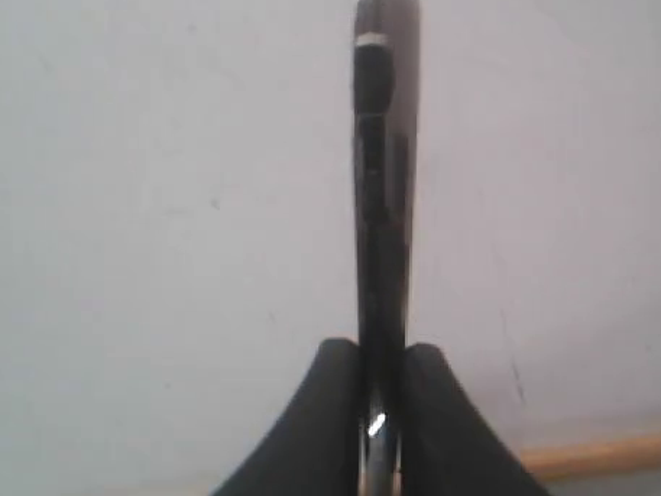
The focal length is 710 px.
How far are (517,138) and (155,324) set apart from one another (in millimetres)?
88

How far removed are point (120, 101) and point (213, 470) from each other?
3.26 inches

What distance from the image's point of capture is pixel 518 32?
14.8 centimetres

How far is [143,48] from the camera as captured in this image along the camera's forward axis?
15.5cm

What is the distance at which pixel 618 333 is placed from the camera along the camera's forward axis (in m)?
0.151

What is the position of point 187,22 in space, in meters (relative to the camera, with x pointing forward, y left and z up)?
(0.154, 0.030, 0.048)

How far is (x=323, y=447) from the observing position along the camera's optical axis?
0.309 feet

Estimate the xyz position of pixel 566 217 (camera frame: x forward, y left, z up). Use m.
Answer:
(0.150, -0.051, 0.007)

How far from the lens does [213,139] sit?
15.5 centimetres

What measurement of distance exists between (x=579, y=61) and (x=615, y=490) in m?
0.093

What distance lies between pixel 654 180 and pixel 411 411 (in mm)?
80

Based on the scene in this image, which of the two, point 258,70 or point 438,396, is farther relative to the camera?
point 258,70

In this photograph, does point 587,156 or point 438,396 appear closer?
point 438,396

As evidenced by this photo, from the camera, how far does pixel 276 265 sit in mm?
156

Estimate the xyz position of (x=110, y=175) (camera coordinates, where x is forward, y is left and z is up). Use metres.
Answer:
(0.158, 0.047, 0.016)

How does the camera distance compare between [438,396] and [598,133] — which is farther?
[598,133]

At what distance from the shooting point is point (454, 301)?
154mm

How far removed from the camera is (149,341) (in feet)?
0.525

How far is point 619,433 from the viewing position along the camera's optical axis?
0.153 meters

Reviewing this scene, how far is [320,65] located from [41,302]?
0.080 metres
